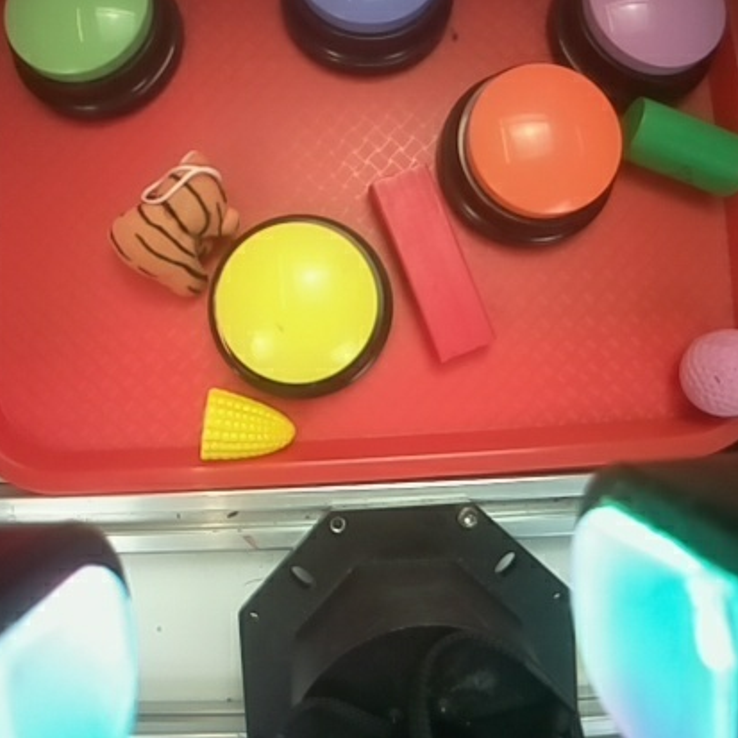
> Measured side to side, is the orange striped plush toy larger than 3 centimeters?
Yes
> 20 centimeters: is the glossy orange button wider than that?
No
